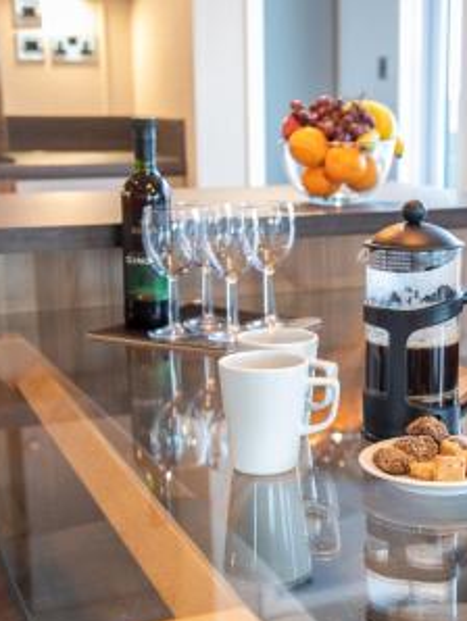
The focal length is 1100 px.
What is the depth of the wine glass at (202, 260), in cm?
172.3
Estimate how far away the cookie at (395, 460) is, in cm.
104.0
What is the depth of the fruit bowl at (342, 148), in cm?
211.5
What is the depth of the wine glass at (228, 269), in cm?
166.2
